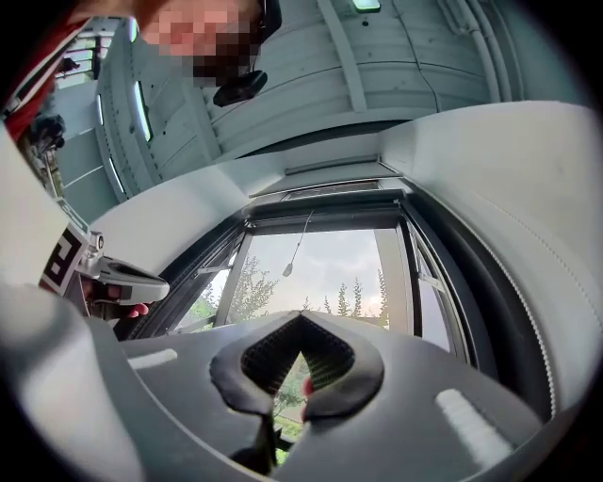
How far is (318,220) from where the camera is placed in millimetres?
554

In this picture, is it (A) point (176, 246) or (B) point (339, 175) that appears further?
(B) point (339, 175)

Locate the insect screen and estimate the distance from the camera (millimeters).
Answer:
[326,223], 553 millimeters

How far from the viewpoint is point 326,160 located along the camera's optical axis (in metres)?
1.04

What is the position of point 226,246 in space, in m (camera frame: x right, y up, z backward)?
(-0.310, -0.023, -0.572)

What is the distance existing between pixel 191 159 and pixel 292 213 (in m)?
2.30

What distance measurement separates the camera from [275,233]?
0.66m

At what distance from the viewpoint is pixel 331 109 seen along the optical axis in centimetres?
102.9

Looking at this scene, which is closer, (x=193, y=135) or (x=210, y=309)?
(x=210, y=309)

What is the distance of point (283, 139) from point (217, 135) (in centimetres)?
108.7

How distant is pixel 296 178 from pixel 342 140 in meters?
0.46

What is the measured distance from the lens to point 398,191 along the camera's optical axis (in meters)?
0.43

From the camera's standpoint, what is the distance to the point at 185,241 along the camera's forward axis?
418mm

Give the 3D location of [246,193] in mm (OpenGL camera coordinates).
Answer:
(-284, 252, -719)

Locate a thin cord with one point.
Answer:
(295, 246)

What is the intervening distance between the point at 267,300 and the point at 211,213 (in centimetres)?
41.0

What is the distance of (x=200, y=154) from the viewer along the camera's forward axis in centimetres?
164.4

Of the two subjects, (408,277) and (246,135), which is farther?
(246,135)

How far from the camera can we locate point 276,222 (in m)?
0.62
